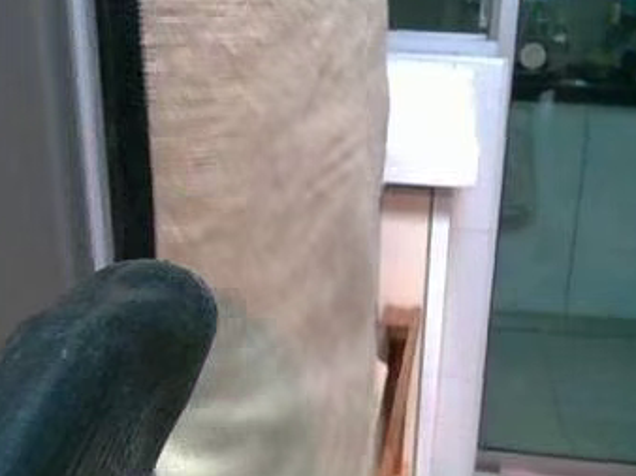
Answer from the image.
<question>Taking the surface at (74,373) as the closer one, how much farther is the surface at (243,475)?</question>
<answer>6.8 in.</answer>
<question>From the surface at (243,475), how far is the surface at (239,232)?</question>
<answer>3.0 in.</answer>
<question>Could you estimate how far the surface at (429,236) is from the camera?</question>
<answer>30.2 in.</answer>
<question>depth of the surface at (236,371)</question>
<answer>9.2 in.</answer>
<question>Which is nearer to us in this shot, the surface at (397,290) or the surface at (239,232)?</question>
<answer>The surface at (239,232).</answer>
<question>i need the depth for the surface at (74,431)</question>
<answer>2.6 in.</answer>
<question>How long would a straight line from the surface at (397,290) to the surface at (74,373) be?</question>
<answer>28.2 in.</answer>
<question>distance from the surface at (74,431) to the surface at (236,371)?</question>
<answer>6.6 in.</answer>
